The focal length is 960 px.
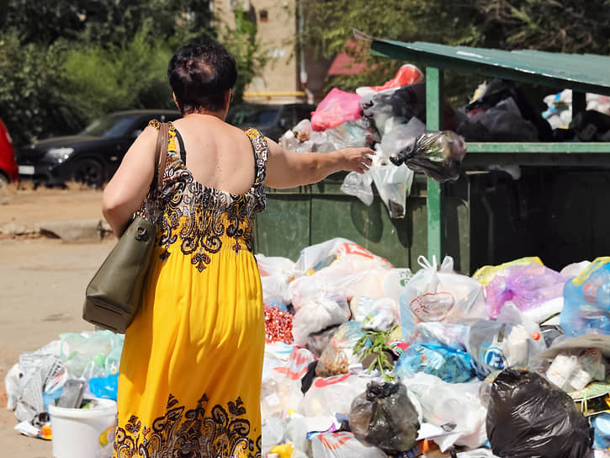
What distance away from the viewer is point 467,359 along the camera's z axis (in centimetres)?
445

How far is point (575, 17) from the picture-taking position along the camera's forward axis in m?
15.6

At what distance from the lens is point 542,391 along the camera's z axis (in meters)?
3.78

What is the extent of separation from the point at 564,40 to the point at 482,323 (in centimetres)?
1167

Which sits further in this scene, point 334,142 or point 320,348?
point 334,142

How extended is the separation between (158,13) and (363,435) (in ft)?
76.6

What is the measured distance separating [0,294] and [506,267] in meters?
4.75

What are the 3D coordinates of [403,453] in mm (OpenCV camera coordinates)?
(403, 917, 3898)

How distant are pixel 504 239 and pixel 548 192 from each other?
0.87 meters

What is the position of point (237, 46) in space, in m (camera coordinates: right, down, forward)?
(-1.80, -4.89, 25.71)

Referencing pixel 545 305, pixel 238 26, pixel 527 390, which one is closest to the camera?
pixel 527 390

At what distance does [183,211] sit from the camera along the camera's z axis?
2.74 meters

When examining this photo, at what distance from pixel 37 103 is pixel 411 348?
17.4m

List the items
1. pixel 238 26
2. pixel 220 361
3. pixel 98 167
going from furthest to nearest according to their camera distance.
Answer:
pixel 238 26 > pixel 98 167 > pixel 220 361

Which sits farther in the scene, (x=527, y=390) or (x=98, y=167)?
(x=98, y=167)

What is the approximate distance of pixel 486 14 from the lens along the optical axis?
16554mm

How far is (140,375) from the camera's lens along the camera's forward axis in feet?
9.08

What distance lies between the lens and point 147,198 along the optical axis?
275 centimetres

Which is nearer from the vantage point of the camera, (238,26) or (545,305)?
(545,305)

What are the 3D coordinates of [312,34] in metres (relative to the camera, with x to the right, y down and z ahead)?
(0.16, -4.04, 19.93)

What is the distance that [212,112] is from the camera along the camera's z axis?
2.87m

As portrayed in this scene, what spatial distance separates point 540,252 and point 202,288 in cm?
477

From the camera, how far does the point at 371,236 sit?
20.3ft
